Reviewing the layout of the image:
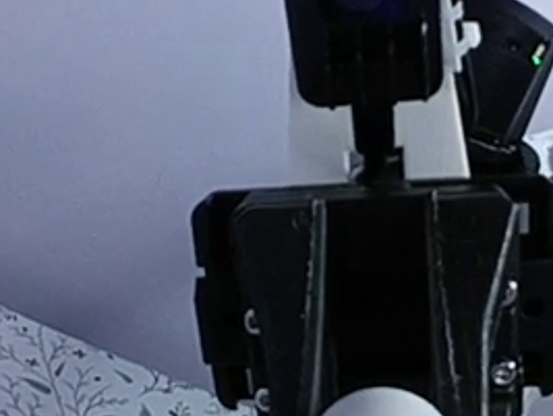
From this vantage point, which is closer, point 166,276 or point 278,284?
point 278,284

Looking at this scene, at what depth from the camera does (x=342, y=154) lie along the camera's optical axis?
0.186m

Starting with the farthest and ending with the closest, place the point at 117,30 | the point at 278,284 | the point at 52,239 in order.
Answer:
the point at 52,239 → the point at 117,30 → the point at 278,284

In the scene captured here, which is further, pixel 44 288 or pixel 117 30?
pixel 44 288

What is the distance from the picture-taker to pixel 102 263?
2.512ft

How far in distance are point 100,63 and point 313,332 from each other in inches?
24.83

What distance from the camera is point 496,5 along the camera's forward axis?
229 millimetres

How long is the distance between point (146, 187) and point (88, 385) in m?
0.214

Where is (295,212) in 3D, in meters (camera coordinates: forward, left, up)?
(0.162, -0.004, -0.001)

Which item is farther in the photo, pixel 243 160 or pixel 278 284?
pixel 243 160

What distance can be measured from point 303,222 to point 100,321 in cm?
67.0

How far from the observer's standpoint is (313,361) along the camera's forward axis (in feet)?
0.409

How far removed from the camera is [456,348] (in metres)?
0.123

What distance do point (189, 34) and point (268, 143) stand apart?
13.7 centimetres

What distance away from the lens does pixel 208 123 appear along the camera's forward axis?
0.717 m

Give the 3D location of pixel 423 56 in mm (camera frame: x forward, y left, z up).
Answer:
(155, -33, 34)

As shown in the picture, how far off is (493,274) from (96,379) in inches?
24.40

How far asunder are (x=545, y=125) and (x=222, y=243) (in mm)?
597

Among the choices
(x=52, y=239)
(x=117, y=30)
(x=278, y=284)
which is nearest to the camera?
(x=278, y=284)

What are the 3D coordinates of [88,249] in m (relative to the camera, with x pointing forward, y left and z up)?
(0.763, 0.208, -0.045)

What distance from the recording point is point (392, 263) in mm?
168

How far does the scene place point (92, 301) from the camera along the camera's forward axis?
77.9 cm

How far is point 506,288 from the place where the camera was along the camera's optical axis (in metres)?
0.143
